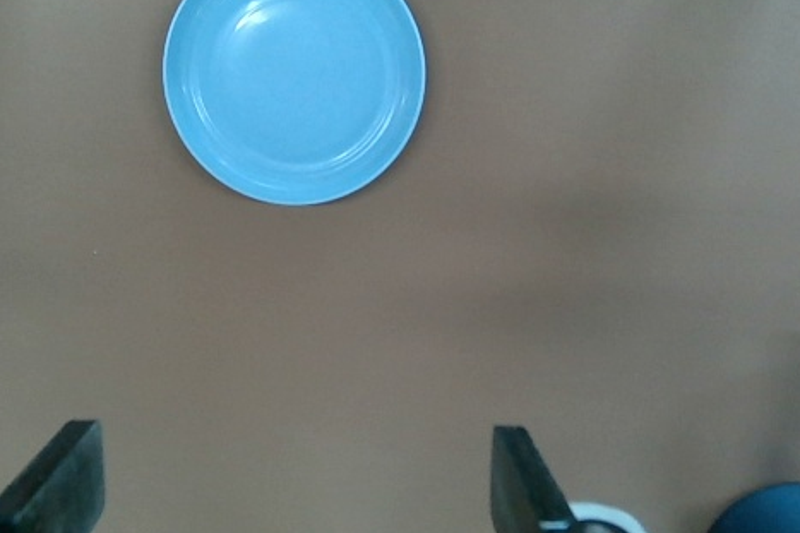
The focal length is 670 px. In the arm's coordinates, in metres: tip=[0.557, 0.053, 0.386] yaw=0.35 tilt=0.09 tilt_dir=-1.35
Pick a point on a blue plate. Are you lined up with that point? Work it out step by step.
Blue plate: at (295, 67)
Going straight down, the gripper lands at: (333, 180)
Error right in the image ~ -0.029 m
Error up in the image ~ 0.088 m
Image right, in the arm's axes = (cos(yaw), sin(yaw)) = (cos(0.35), sin(0.35)) = (0.939, 0.343)
Image up, in the arm's axes = (-sin(yaw), cos(yaw)) = (-0.343, 0.939)
Move = error right * image right + error up * image up = -0.029 * (0.939, 0.343) + 0.088 * (-0.343, 0.939) = (-0.057, 0.073) m
New position = tip + move = (0.557, 0.053) + (-0.057, 0.073) = (0.500, 0.126) m
Distance to move = sqrt((-0.057)**2 + 0.073**2) = 0.093 m
Lined up (within 0.02 m)? 0.093 >= 0.02, so no
